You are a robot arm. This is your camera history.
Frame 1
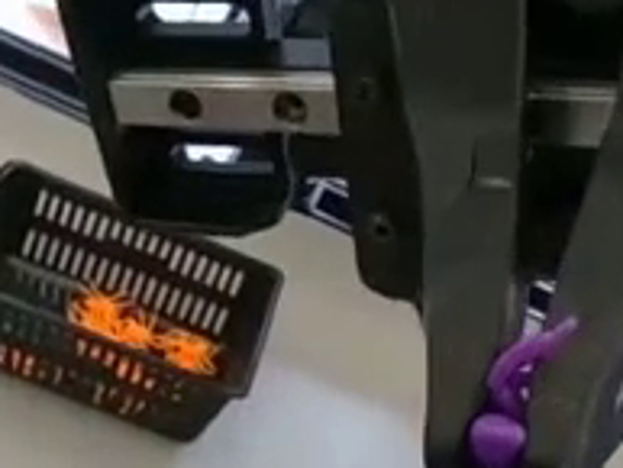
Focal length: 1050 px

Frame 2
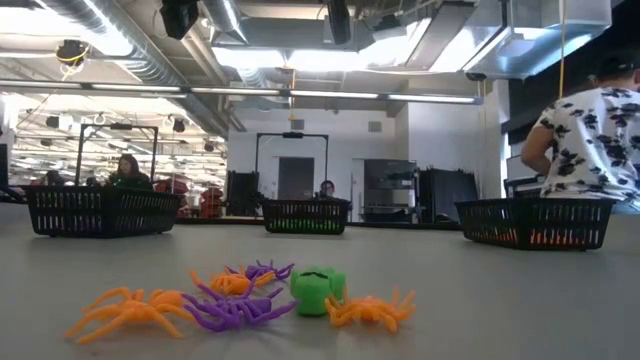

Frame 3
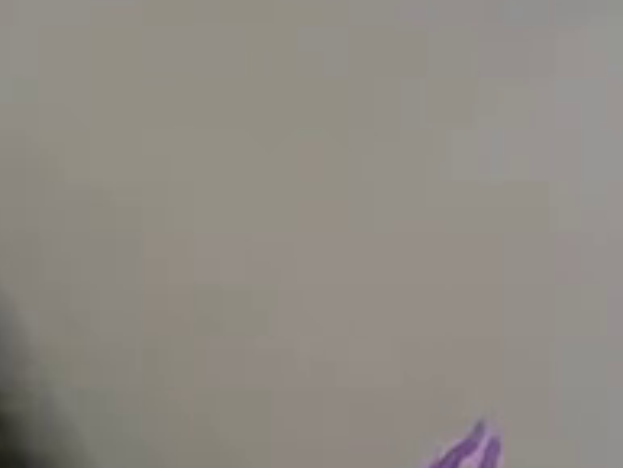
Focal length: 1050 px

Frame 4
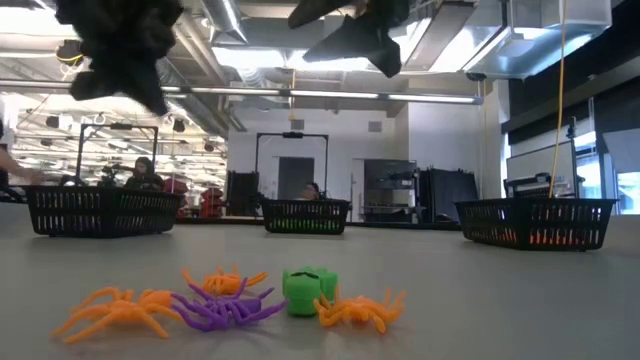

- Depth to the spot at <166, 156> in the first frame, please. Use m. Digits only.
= 0.206
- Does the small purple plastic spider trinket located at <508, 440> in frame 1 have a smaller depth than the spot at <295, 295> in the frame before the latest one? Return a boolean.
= True
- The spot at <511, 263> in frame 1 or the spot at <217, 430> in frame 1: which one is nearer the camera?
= spot at <511, 263> in frame 1
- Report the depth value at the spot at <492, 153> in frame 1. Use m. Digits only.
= 0.142
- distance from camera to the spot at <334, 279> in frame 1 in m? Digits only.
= 0.651
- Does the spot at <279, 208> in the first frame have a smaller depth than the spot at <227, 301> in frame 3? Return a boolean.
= True
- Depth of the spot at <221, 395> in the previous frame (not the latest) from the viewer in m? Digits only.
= 0.236
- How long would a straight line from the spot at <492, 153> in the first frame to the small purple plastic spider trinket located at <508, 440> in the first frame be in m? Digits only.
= 0.044
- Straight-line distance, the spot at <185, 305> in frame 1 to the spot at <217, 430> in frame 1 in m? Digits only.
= 0.076
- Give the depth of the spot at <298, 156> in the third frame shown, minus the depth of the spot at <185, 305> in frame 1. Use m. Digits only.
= -0.285
